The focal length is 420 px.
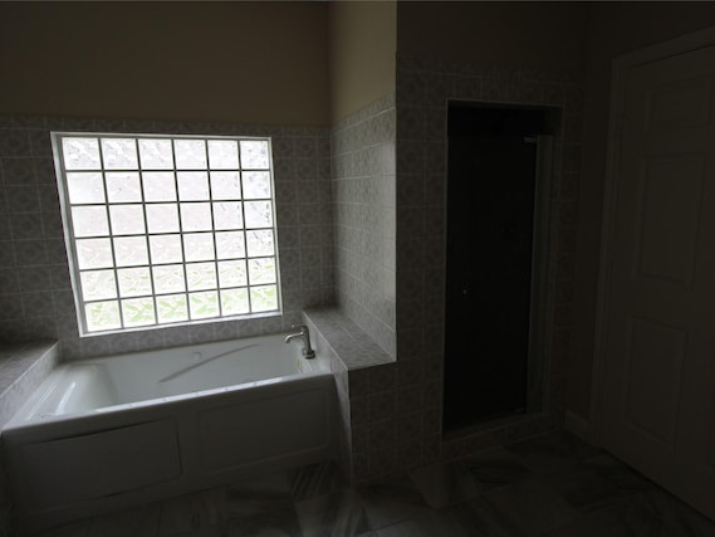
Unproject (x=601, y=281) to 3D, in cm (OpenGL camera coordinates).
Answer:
(132, -7, -225)

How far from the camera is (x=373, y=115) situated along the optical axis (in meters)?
2.20

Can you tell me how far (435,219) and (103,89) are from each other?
2.10 meters

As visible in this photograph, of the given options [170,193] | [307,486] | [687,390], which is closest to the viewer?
[687,390]

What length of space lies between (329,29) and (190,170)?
132 cm

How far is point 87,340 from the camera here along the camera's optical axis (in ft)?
9.09

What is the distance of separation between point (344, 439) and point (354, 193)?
1416 millimetres

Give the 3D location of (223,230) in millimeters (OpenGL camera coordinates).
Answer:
(-939, 265, -2998)

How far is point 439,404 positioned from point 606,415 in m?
0.95

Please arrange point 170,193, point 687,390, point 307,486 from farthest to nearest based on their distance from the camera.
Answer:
point 170,193, point 307,486, point 687,390

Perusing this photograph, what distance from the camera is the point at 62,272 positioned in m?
2.65

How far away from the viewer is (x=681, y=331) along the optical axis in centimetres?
189

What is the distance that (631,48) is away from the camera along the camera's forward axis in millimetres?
2005

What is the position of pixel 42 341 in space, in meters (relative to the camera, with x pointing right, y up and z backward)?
(-1.94, -0.45, -2.67)

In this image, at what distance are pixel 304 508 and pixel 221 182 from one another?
209 centimetres

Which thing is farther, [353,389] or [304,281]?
[304,281]

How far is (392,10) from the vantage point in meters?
1.91

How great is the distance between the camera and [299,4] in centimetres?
279

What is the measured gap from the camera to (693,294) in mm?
1826

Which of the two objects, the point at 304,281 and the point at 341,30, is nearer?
the point at 341,30

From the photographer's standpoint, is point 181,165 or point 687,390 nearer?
point 687,390

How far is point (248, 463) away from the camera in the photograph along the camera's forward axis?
7.49 feet

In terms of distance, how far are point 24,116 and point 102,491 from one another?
207cm
